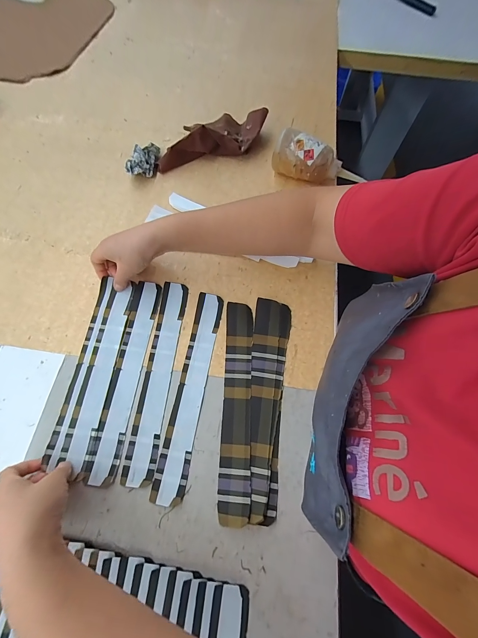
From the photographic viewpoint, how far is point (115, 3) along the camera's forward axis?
0.715m

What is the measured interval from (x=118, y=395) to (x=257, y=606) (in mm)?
267

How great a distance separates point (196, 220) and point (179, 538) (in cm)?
35.9

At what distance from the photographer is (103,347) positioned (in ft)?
1.222

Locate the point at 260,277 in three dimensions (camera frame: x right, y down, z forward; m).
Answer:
(0.033, -0.063, 0.418)

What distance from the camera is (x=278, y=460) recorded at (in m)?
0.322

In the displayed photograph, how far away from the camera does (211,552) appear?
28.9 cm

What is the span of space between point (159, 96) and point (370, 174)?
95.1 centimetres

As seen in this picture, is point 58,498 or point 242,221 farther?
point 242,221

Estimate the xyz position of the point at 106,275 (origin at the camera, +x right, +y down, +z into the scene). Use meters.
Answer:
(-0.195, -0.064, 0.403)

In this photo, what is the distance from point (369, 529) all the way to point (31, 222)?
1.908ft

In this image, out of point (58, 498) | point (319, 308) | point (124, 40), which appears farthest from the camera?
point (124, 40)

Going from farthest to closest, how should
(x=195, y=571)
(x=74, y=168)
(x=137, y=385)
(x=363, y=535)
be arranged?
(x=74, y=168)
(x=137, y=385)
(x=195, y=571)
(x=363, y=535)

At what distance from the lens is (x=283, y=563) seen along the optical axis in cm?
28.4

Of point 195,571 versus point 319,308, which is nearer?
point 195,571

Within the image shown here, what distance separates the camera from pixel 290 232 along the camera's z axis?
332mm

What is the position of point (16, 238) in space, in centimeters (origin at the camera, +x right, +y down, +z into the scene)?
(-35.2, -12.7, 43.4)

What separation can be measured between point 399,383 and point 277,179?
0.423 meters

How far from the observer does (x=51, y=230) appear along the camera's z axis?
0.444 m

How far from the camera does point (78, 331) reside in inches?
15.11

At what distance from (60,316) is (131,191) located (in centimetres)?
24.7

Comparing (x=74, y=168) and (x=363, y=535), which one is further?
(x=74, y=168)

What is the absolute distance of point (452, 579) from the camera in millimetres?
140
